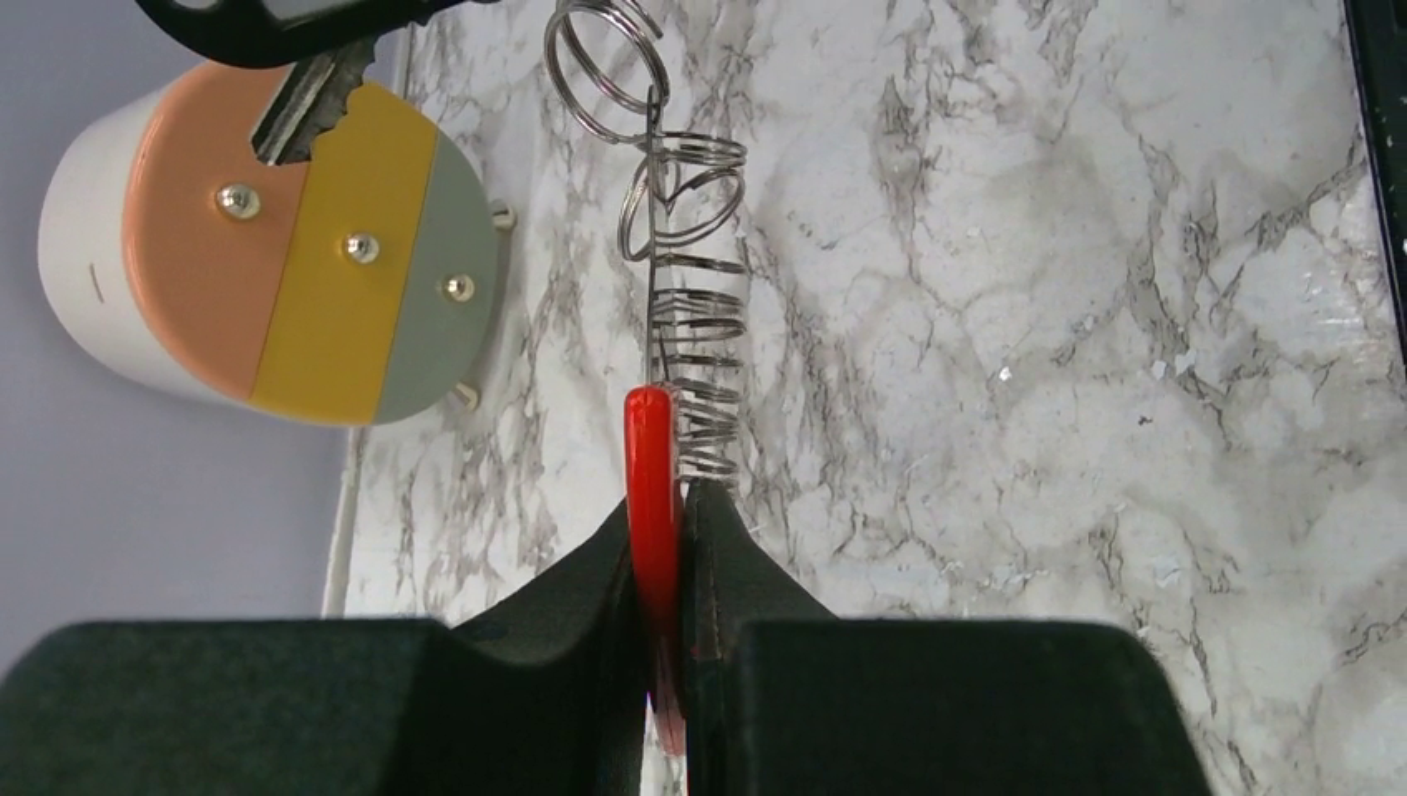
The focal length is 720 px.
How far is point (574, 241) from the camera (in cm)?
55.3
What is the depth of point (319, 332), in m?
0.454
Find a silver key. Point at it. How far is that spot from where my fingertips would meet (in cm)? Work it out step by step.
Where the fingertips would meet: pixel (674, 496), depth ≈ 14.9 cm
Silver key: pixel (306, 111), depth ≈ 9.4 cm
Ahead = object depth - fingertip depth = 9.4 - 14.9 = -5.5 cm
Right of the fingertips ≈ -4.6 cm
Down from the fingertips ≈ -5.8 cm
Distance = sqrt(ahead^2 + right^2 + down^2) = sqrt((-5.5)^2 + (-4.6)^2 + (-5.8)^2) = 9.2 cm
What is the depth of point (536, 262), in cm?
57.2
